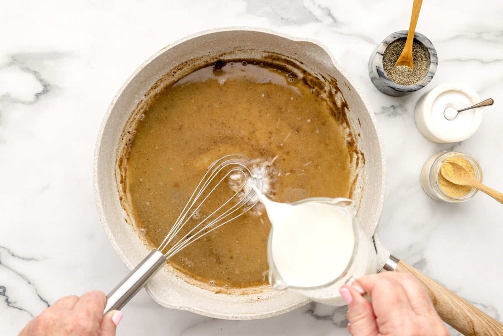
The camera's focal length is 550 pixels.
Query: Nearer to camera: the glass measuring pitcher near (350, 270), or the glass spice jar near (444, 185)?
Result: Should be the glass measuring pitcher.
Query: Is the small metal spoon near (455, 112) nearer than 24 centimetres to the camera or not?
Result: no
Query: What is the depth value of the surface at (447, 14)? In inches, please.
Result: Around 22.5 inches.
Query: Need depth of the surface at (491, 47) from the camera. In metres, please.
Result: That's 0.576 metres.
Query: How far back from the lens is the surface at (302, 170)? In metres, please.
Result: It's roughly 0.555 metres from the lens.
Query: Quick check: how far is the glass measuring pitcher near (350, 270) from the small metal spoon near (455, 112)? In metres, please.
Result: They're about 0.216 metres apart.
